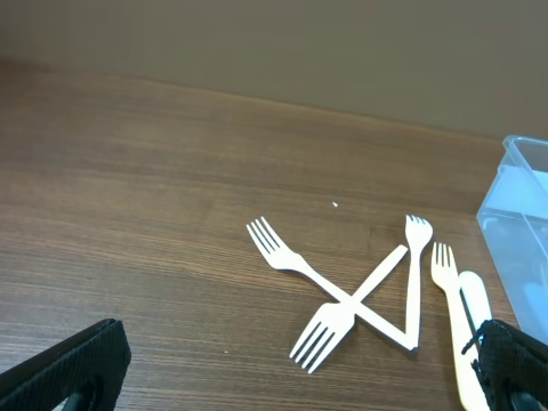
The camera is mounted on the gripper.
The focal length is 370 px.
Would it be wrong to deny that the white fork at pixel [283, 258] is to the right of the white utensil at pixel [445, 277], from the camera's perspective?
Answer: no
After a left-right flip of the picture, where would the white fork at pixel [283, 258] sit relative to the white utensil at pixel [445, 277]: left or right?
Answer: right
